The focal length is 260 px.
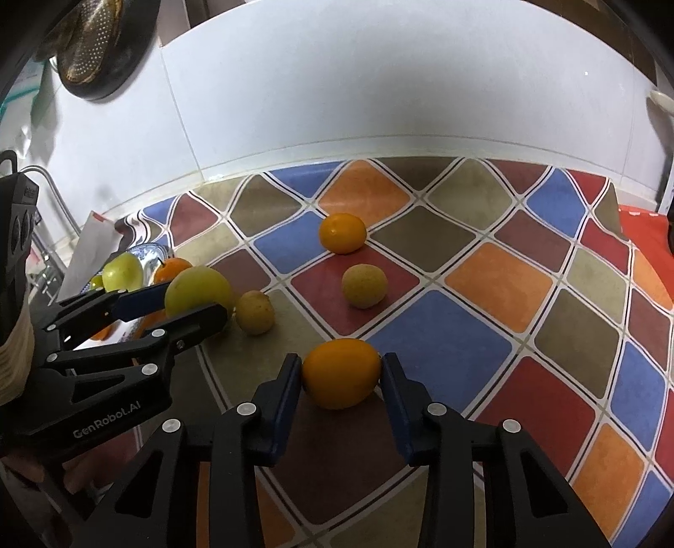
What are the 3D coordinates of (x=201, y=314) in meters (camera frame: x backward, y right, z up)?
(-0.130, -0.078, -0.014)

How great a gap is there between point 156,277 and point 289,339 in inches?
5.18

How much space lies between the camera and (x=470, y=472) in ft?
0.15

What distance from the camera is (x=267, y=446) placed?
0.204 ft

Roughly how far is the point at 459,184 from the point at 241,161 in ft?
0.79

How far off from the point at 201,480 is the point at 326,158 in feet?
0.93

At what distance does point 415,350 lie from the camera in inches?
5.50

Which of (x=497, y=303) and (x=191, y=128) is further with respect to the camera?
(x=191, y=128)

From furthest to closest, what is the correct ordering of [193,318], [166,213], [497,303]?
[166,213], [497,303], [193,318]

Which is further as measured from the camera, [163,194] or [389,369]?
[163,194]

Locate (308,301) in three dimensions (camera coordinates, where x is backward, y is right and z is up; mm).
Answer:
(-177, -22, -8)

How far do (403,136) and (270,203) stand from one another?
0.517 feet

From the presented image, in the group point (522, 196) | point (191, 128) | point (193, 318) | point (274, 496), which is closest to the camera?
point (274, 496)

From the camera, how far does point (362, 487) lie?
0.09 m

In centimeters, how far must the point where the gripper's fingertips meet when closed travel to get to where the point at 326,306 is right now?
5.0

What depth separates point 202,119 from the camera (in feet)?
0.73

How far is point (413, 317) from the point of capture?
0.509ft

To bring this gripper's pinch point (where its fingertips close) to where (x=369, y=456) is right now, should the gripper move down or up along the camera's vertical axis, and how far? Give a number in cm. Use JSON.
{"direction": "down", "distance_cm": 4.3}

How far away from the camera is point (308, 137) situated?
0.793 feet

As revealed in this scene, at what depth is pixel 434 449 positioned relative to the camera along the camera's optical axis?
60 mm

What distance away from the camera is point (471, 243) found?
19.3 cm

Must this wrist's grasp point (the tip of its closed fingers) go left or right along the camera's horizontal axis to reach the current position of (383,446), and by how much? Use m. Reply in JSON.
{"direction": "right", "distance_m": 0.019}

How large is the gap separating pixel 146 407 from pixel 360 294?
0.13 metres

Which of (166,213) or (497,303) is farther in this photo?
(166,213)

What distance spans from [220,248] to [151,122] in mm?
215

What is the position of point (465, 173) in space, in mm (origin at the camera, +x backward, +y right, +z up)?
(-210, 119, 111)

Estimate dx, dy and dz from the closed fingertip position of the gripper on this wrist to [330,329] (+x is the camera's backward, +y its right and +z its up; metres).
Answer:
(-0.030, -0.007, 0.012)
